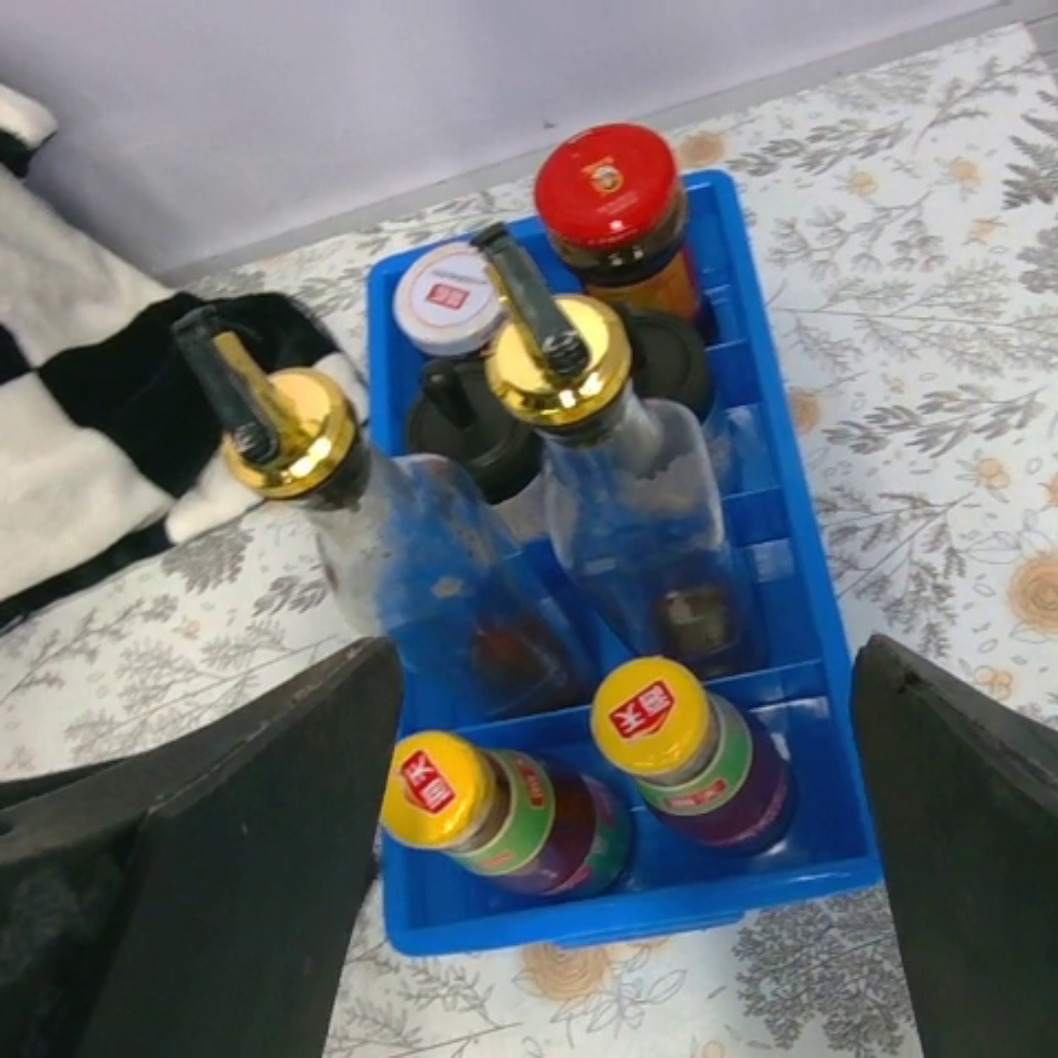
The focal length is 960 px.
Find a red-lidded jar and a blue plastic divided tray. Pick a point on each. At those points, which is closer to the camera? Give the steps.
Red-lidded jar: at (607, 188), depth ≈ 41.8 cm
Blue plastic divided tray: at (691, 887), depth ≈ 35.3 cm
Comparison: 35.3 < 41.8
Closer: blue plastic divided tray
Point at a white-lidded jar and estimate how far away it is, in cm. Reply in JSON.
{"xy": [444, 307], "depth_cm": 46.3}
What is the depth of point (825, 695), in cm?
42.1
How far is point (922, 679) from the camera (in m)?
0.120
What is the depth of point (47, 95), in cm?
54.8
